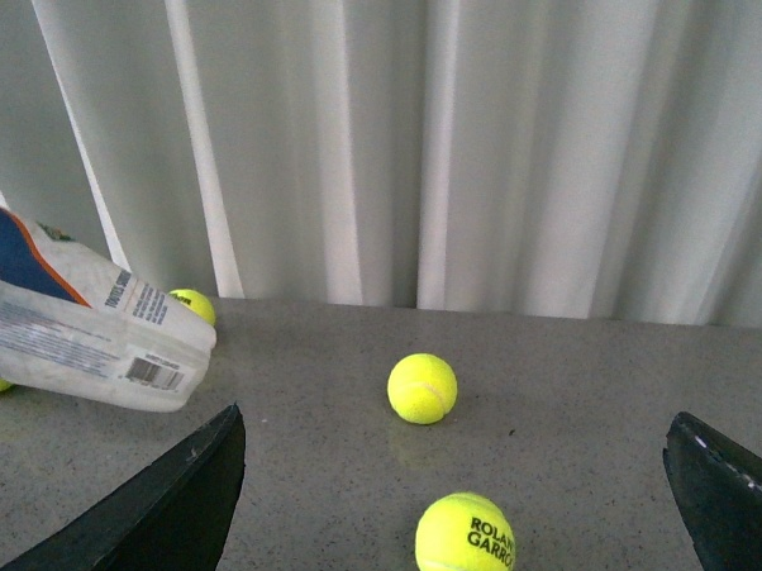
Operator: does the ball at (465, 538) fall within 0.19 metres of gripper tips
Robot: No
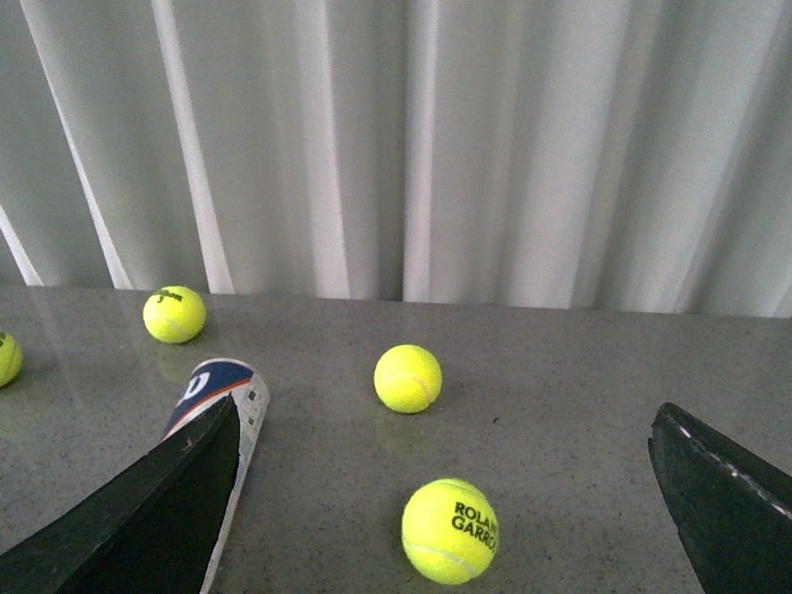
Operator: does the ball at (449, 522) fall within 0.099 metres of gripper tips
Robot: No
